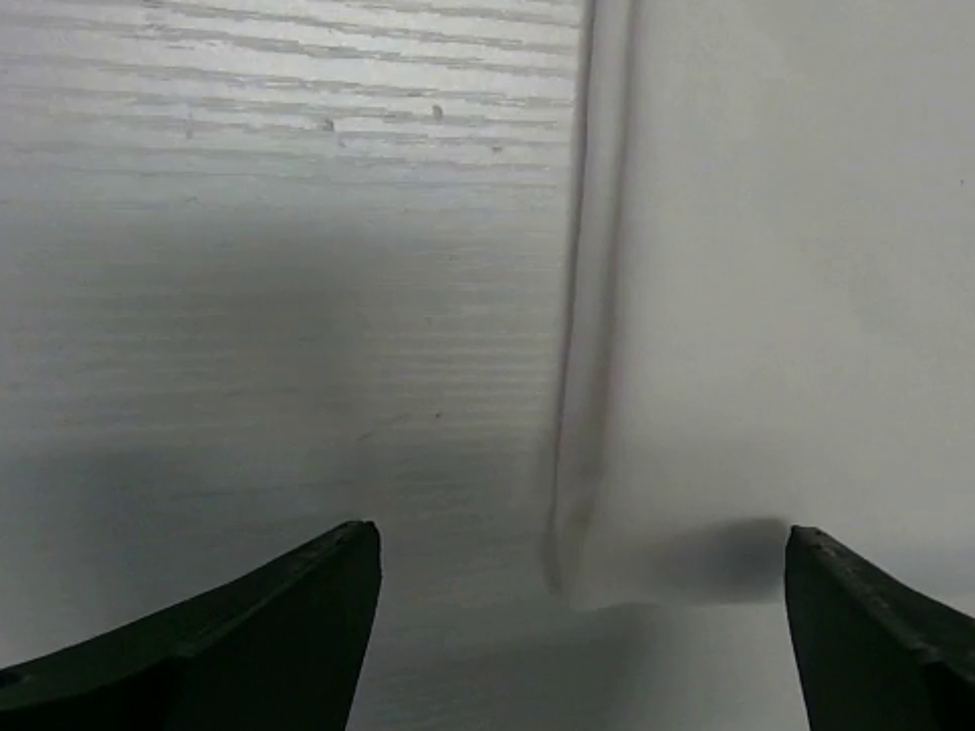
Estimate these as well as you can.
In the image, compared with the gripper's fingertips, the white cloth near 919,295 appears higher.
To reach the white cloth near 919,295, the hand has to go right.
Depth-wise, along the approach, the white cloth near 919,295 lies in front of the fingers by 2.5 in.
